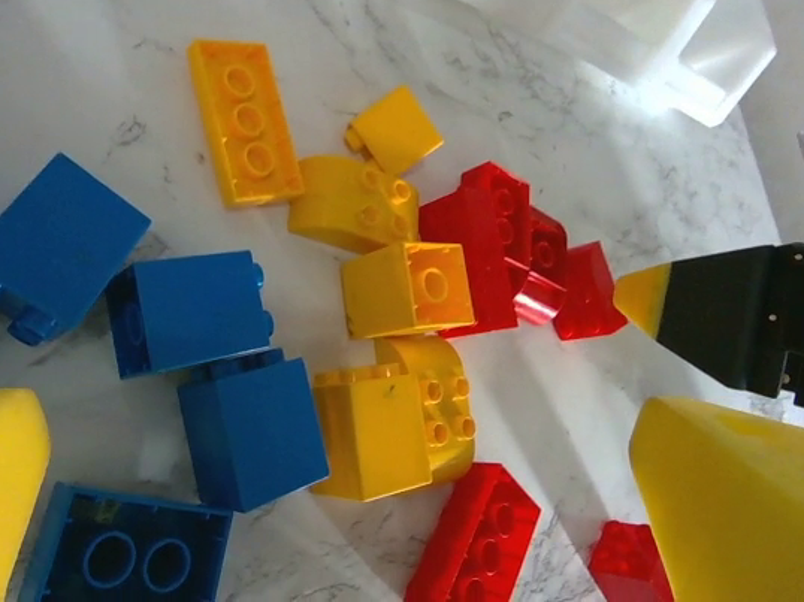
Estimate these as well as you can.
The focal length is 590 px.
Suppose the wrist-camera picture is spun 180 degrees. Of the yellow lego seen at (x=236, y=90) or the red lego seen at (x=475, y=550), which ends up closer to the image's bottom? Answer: the yellow lego
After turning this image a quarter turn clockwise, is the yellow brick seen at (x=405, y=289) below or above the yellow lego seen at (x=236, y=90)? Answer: below
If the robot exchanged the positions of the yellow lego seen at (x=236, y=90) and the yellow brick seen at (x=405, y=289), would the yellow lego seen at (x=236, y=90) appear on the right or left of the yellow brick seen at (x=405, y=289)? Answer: right
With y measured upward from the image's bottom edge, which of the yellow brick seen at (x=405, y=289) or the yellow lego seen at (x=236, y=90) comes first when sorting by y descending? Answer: the yellow lego
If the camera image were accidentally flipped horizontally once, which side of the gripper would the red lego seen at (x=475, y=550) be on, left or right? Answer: left
